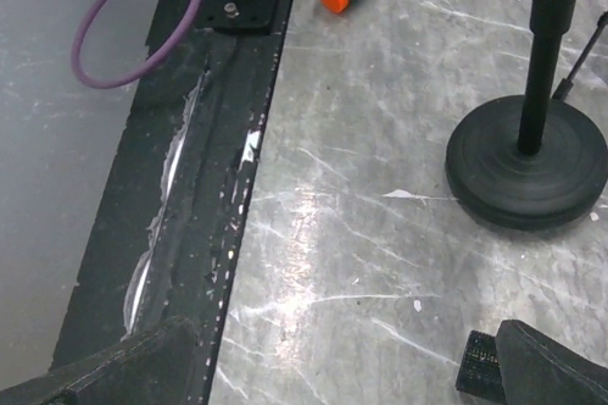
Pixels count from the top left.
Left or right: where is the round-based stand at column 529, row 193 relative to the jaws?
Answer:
For the round-based stand at column 529, row 193, it's right.
